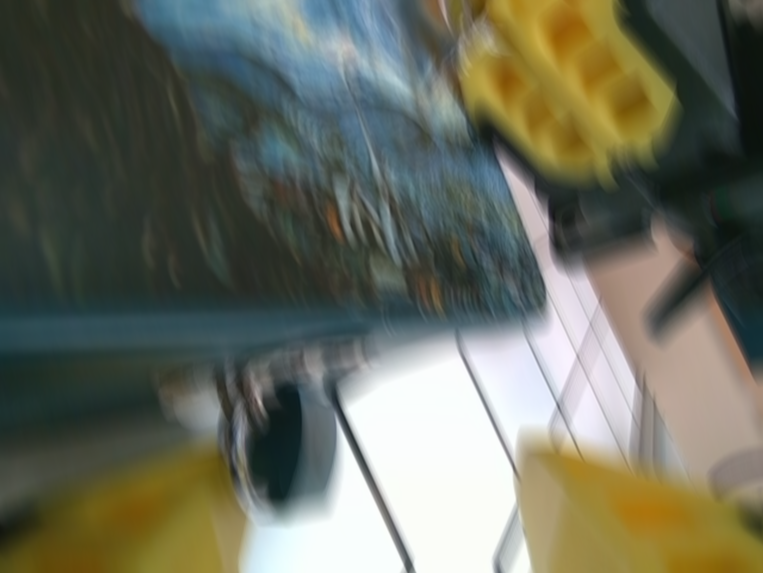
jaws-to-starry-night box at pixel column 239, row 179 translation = 1.7 cm to the left; 6.0 cm up; 1.8 cm back
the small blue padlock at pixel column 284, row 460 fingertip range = 2.0 cm
